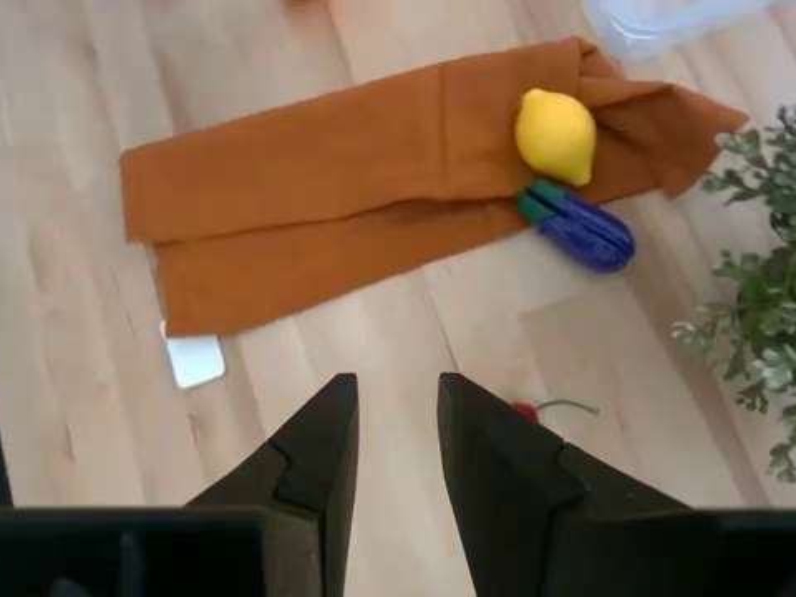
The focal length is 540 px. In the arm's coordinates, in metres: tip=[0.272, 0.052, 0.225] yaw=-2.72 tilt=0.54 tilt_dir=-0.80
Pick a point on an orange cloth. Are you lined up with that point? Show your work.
Orange cloth: pixel (375, 189)
Spot straight below the gripper: (447, 386)
Gap right in the image ≈ -0.043 m
Gap up in the image ≈ 0.129 m
Image right, in the arm's axes = (cos(yaw), sin(yaw)) = (cos(-2.72), sin(-2.72)) = (-0.912, -0.409)
Image up, in the arm's axes = (-sin(yaw), cos(yaw)) = (0.409, -0.912)
Move = gap right × image right + gap up × image up = -0.043 × (-0.912, -0.409) + 0.129 × (0.409, -0.912) = (0.092, -0.100) m
New position = tip + move = (0.272, 0.052) + (0.092, -0.100) = (0.364, -0.048) m
Length of the move = √(0.092² + (-0.100)²) = 0.136 m
Lined up (within 0.02 m)? 0.136 ≥ 0.02, so no
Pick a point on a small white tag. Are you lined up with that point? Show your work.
Small white tag: pixel (191, 359)
Spot straight below the gripper: (447, 386)
Gap right in the image ≈ -0.173 m
Gap up in the image ≈ 0.018 m
Image right, in the arm's axes = (cos(yaw), sin(yaw)) = (cos(-2.72), sin(-2.72)) = (-0.912, -0.409)
Image up, in the arm's axes = (-sin(yaw), cos(yaw)) = (0.409, -0.912)
Move = gap right × image right + gap up × image up = -0.173 × (-0.912, -0.409) + 0.018 × (0.409, -0.912) = (0.165, 0.054) m
New position = tip + move = (0.272, 0.052) + (0.165, 0.054) = (0.437, 0.106) m
Length of the move = √(0.165² + 0.054²) = 0.174 m
Lined up (within 0.02 m)? 0.174 ≥ 0.02, so no
